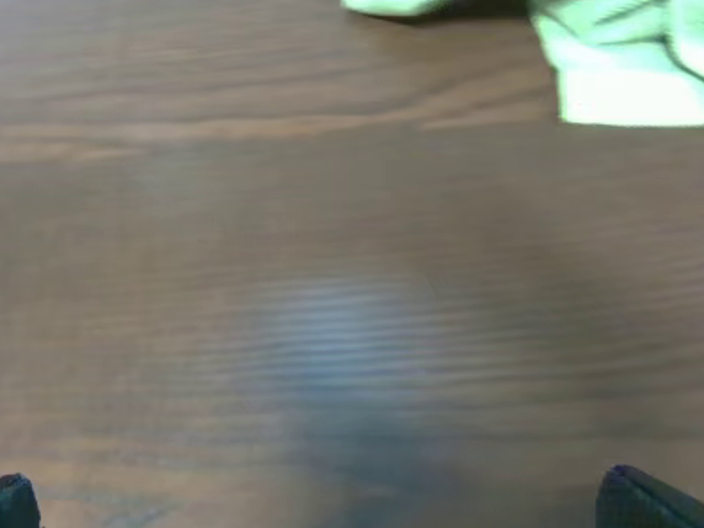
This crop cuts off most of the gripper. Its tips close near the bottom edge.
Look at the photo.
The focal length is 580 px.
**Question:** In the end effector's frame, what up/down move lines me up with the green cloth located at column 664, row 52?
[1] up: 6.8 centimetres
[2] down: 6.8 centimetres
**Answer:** 1

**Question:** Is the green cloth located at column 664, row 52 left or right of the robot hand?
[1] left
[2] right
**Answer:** 2

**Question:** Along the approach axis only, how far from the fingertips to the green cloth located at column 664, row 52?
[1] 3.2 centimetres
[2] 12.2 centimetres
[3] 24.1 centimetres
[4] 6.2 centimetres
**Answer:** 3

